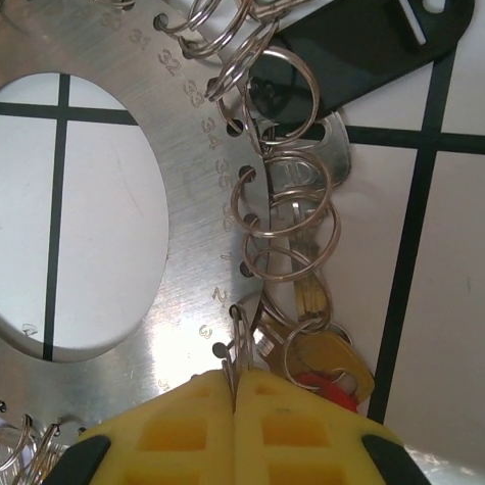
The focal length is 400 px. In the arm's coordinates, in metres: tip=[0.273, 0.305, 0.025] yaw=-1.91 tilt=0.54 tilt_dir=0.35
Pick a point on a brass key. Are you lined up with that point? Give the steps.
Brass key: pixel (318, 352)
Going straight down, the gripper lands at: (248, 376)
Offset right in the picture: about 0.017 m
Offset up in the picture: about 0.007 m
Picture right, in the arm's axes = (cos(yaw), sin(yaw)) = (cos(-1.91), sin(-1.91)) = (-0.333, -0.943)
Picture up, in the arm's axes = (-sin(yaw), cos(yaw)) = (0.943, -0.333)
Move = offset right * picture right + offset up * picture up = 0.017 * (-0.333, -0.943) + 0.007 * (0.943, -0.333) = (0.001, -0.018) m
Goal = tip + move = (0.273, 0.305) + (0.001, -0.018) = (0.274, 0.287) m
Distance to move = sqrt(0.001^2 + (-0.018)^2) = 0.018 m
Lined up (within 0.02 m)? 0.018 < 0.02, so yes
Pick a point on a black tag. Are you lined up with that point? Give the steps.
Black tag: pixel (358, 41)
Going straight down, the gripper lands at: (248, 376)
Offset right in the picture: about 0.026 m
Offset up in the picture: about 0.078 m
Picture right, in the arm's axes = (cos(yaw), sin(yaw)) = (cos(-1.91), sin(-1.91)) = (-0.333, -0.943)
Picture up, in the arm's axes = (-sin(yaw), cos(yaw)) = (0.943, -0.333)
Move = offset right * picture right + offset up * picture up = 0.026 * (-0.333, -0.943) + 0.078 * (0.943, -0.333) = (0.065, -0.050) m
Goal = tip + move = (0.273, 0.305) + (0.065, -0.050) = (0.338, 0.255) m
Distance to move = sqrt(0.065^2 + (-0.050)^2) = 0.082 m
Lined up (within 0.02 m)? 0.082 >= 0.02, so no
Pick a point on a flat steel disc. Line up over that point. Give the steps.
Flat steel disc: pixel (175, 291)
Going straight down, the gripper lands at: (248, 376)
Offset right in the picture: about -0.022 m
Offset up in the picture: about 0.021 m
Picture right, in the arm's axes = (cos(yaw), sin(yaw)) = (cos(-1.91), sin(-1.91)) = (-0.333, -0.943)
Picture up, in the arm's axes = (-sin(yaw), cos(yaw)) = (0.943, -0.333)
Move = offset right * picture right + offset up * picture up = -0.022 * (-0.333, -0.943) + 0.021 * (0.943, -0.333) = (0.027, 0.014) m
Goal = tip + move = (0.273, 0.305) + (0.027, 0.014) = (0.300, 0.319) m
Distance to move = sqrt(0.027^2 + 0.014^2) = 0.030 m
Lined up before moving (within 0.02 m)? 0.030 >= 0.02, so no
